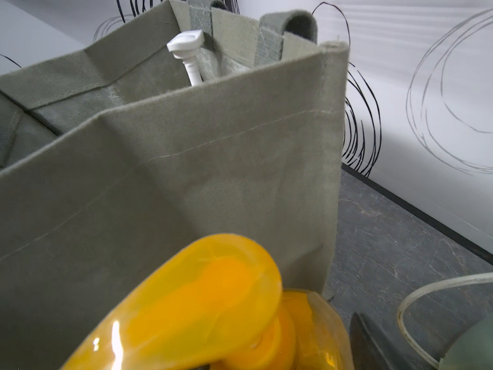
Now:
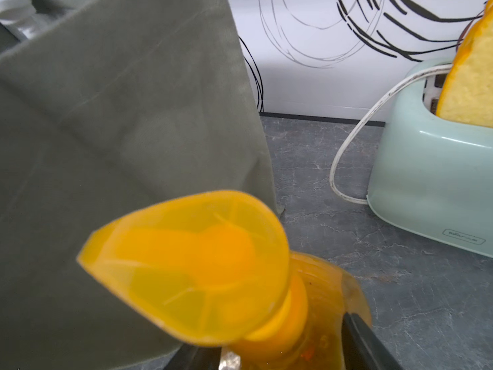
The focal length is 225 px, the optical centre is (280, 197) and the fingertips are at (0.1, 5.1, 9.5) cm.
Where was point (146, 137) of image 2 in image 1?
[211, 194]
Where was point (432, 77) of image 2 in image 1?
out of view
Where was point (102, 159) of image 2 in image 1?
[164, 198]
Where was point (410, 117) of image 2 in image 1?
out of view
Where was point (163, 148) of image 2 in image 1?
[224, 206]
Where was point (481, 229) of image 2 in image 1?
out of view
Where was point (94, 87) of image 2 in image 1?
[178, 148]
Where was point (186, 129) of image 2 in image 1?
[253, 199]
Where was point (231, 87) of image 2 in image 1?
[316, 179]
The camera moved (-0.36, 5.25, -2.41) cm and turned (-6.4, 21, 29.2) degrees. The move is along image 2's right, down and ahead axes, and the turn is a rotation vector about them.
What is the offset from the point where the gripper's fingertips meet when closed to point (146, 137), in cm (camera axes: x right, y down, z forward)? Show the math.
Same point in image 1: (211, 194)
Lens distortion: small
Corrected for the turn = (211, 194) rotated by (6.4, -21, -29.2) degrees = (111, 231)
Parallax in y = 231 − 137 = 94 px
Pixels from centre = 231 − 197 = 34 px
Depth = (focal length × move down − pixels from centre × move ahead) / parallax = (225 × 5.25 − 34 × (-2.41)) / 94 = (1181.25 − (-81.94)) / 94 = 1263.19 / 94 = 13.4 cm
Right of the camera ≈ -8.0 cm
Down from the camera ≈ -3.3 cm
From the fingertips = (right, down, depth) − fingertips = (-8.0, -3.3, 13.4) − (0.1, 5.1, 9.5) = (-8.1, -8.4, 3.9) cm
Between the fingers? no
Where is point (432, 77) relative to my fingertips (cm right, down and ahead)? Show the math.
Same point in image 1: out of view, so can't triangulate
Depth by eye ≈ 21.7 cm
Right of the camera ≈ 14.7 cm
Down from the camera ≈ -10.8 cm
From the fingertips = (right, down, depth) − fingertips = (14.7, -10.8, 21.7) − (0.1, 5.1, 9.5) = (14.6, -15.9, 12.2) cm
Between the fingers? no
